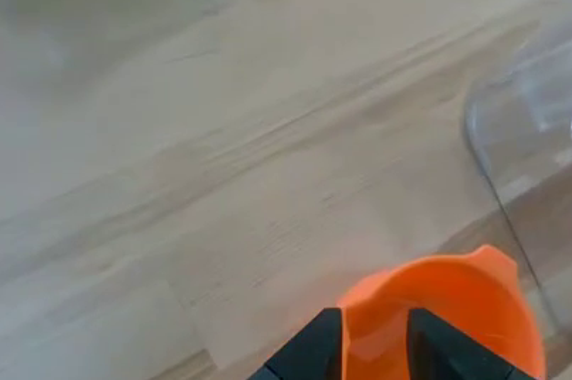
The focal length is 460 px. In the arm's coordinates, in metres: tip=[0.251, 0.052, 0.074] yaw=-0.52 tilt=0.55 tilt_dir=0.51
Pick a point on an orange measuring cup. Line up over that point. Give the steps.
Orange measuring cup: at (463, 287)
Going straight down, the gripper lands at: (300, 319)
Error right in the image ≈ 0.053 m
Error up in the image ≈ 0.012 m
Image right, in the arm's axes = (cos(yaw), sin(yaw)) = (cos(-0.52), sin(-0.52)) = (0.868, -0.497)
Image up, in the arm's axes = (-sin(yaw), cos(yaw)) = (0.497, 0.868)
Move = error right * image right + error up * image up = 0.053 * (0.868, -0.497) + 0.012 * (0.497, 0.868) = (0.052, -0.016) m
Target = tip + move = (0.251, 0.052) + (0.052, -0.016) = (0.303, 0.036) m
Distance to move = sqrt(0.052^2 + (-0.016)^2) = 0.054 m
Lined up before moving (within 0.02 m)? 0.054 >= 0.02, so no
